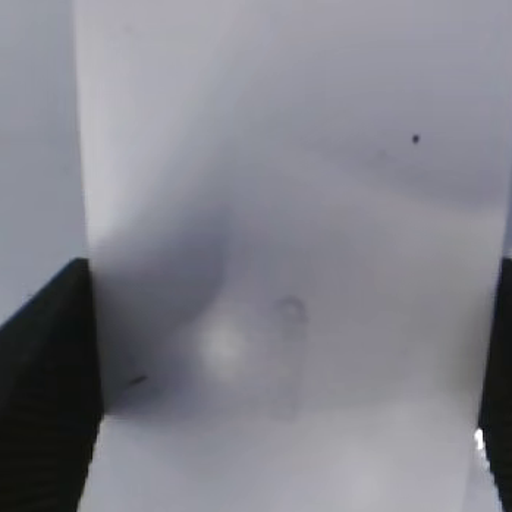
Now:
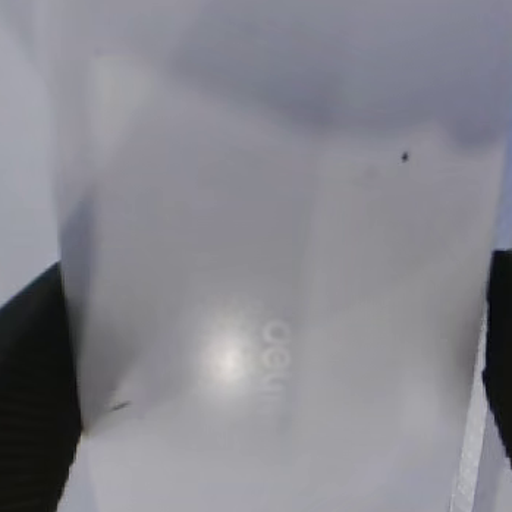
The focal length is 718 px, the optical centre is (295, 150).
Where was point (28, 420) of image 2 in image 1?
on the gripper
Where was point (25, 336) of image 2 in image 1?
on the gripper
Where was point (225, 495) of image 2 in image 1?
out of view
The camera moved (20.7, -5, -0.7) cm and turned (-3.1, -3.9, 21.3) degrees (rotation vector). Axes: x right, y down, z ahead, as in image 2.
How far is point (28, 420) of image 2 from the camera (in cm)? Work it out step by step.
Match in image 1: it moves with the camera, so can't triangulate
Depth by eye ~ 9.2 cm
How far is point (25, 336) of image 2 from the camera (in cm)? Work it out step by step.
Match in image 1: it moves with the camera, so can't triangulate
Depth by eye ~ 9.2 cm
